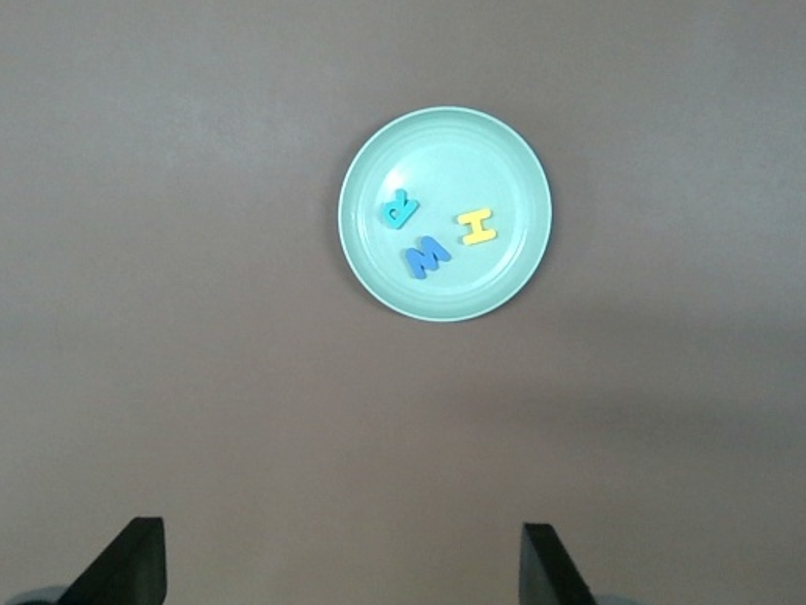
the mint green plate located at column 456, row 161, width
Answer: Around 199 millimeters
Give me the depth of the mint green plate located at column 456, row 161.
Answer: Around 575 millimeters
